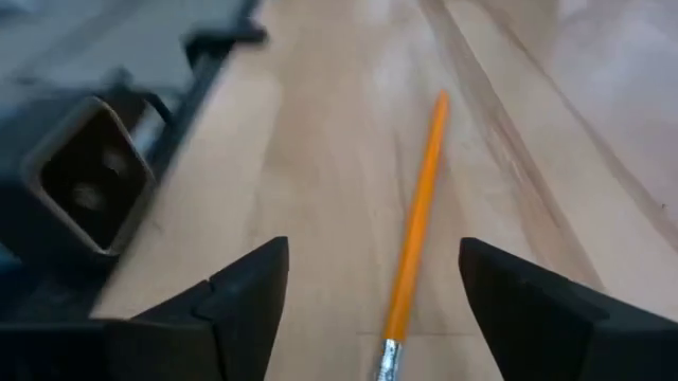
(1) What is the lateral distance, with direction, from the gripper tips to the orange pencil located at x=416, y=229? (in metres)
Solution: Right: 0.022 m.
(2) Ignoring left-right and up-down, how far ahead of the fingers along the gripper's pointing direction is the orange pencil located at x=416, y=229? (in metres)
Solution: Around 0.034 m.
